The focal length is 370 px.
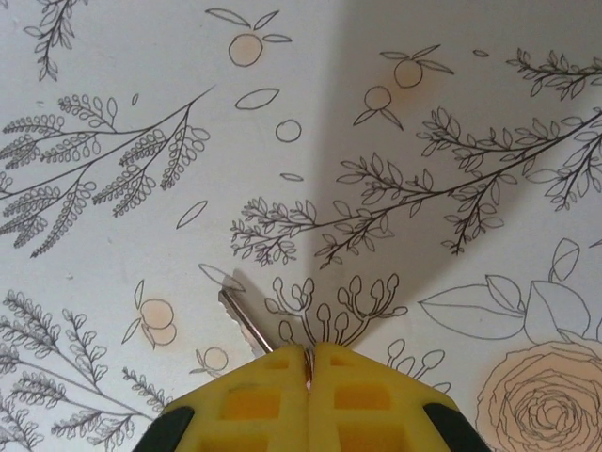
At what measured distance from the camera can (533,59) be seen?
0.275ft

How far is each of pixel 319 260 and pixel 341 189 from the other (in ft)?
0.06

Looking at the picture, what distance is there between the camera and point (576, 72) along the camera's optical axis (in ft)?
0.27

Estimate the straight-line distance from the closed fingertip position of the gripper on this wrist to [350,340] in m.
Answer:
0.01

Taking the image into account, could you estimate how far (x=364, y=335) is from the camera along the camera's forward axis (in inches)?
3.74

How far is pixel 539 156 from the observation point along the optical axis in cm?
8.6

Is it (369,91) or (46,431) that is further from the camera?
(46,431)

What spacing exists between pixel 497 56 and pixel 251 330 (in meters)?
0.09

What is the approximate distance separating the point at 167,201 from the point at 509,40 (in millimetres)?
92

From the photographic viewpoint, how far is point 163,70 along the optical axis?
93mm

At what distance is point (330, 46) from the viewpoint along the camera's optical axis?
0.290ft

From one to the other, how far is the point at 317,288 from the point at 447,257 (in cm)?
3.3

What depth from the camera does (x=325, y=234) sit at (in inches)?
3.67

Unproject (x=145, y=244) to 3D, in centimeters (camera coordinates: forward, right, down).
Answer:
(9.9, -4.3, 0.5)

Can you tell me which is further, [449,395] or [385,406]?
[449,395]

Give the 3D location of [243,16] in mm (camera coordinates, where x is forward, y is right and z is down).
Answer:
(90, -15, -51)

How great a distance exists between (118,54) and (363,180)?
71 mm

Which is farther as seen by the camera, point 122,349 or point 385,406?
point 122,349

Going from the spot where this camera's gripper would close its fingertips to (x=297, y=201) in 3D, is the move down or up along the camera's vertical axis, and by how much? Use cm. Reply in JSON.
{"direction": "up", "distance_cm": 4.2}

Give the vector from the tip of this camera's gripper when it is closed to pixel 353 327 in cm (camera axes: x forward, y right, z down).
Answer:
(0.2, 1.2, -0.9)

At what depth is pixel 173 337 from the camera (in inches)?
3.97

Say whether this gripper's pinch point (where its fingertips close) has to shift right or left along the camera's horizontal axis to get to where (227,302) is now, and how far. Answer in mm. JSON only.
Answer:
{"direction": "left", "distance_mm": 22}

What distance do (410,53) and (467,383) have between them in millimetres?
83

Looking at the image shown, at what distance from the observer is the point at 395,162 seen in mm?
90

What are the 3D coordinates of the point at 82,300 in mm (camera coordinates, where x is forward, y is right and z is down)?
(103, -63, 21)
